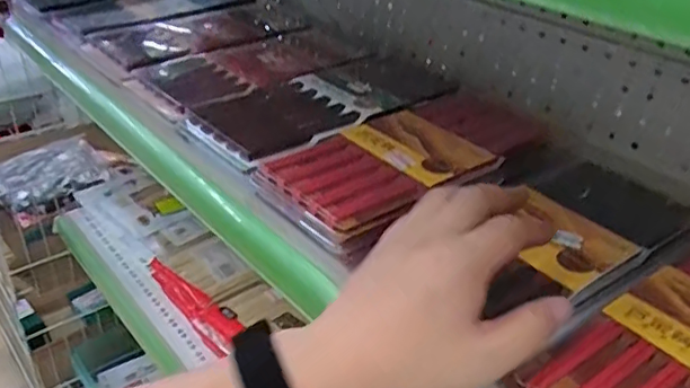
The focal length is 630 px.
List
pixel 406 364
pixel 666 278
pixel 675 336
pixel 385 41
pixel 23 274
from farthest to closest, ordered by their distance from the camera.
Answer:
1. pixel 23 274
2. pixel 385 41
3. pixel 666 278
4. pixel 675 336
5. pixel 406 364

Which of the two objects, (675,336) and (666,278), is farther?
(666,278)

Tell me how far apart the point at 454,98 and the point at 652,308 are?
0.908 feet

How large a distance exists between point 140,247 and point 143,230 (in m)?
0.045

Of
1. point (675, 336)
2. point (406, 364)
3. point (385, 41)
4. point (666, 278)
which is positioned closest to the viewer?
point (406, 364)

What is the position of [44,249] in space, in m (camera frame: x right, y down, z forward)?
(-0.507, 0.094, 1.071)

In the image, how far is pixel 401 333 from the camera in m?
0.295

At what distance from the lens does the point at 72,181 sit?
1.233 meters

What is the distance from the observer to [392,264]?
1.079ft

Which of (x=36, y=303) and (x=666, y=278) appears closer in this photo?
(x=666, y=278)

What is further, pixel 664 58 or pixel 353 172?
pixel 664 58

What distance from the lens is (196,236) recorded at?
0.951 metres

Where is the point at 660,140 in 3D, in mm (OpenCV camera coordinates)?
(291, -49, 585)

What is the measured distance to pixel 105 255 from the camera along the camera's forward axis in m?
1.087

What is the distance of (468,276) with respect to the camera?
1.025 ft

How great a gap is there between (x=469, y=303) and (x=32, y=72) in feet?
2.717

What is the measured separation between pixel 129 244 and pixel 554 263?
733 millimetres

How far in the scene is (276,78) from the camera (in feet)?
2.019

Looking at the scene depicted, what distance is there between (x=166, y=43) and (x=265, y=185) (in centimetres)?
44.7

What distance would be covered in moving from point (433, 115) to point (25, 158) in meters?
1.124

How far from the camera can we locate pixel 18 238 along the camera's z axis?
3.458 feet

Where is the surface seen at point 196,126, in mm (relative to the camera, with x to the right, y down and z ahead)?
(-131, -59, 560)

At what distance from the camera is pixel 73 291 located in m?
1.497
